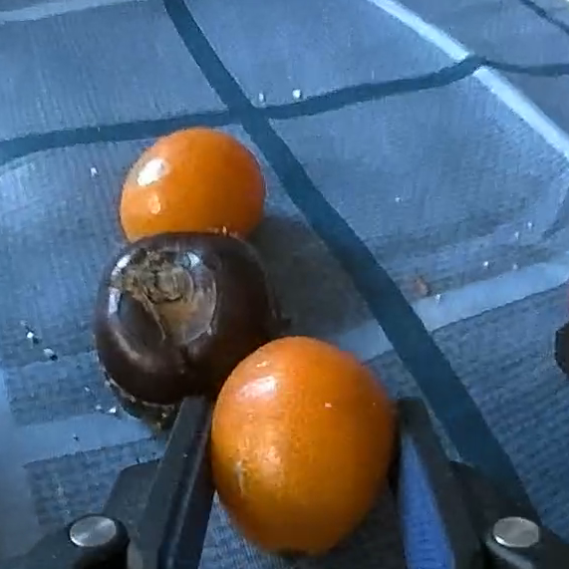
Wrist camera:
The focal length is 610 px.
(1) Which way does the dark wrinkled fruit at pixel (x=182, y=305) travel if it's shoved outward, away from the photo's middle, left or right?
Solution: left
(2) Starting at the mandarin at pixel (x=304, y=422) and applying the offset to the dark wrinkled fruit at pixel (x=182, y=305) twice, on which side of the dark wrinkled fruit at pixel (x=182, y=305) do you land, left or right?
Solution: left
